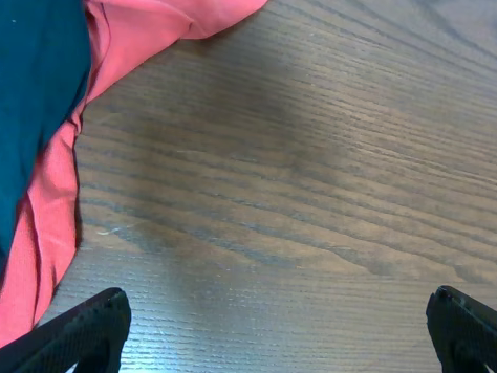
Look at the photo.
From the current fingertip position, the cloth seen at (136, 23) is reached by moving 9.4 centimeters left, 7.0 centimeters up and 17.3 centimeters forward.
For the tool tip to get to the navy garment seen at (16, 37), move it 14.1 centimeters left, 6.4 centimeters up and 12.5 centimeters forward.
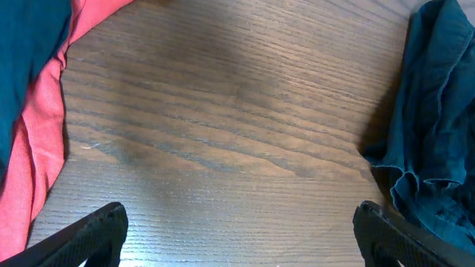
From the current fingertip position, the navy garment seen at (28, 5) is reached by moving 14.1 centimeters left, 6.8 centimeters up and 11.5 centimeters forward.
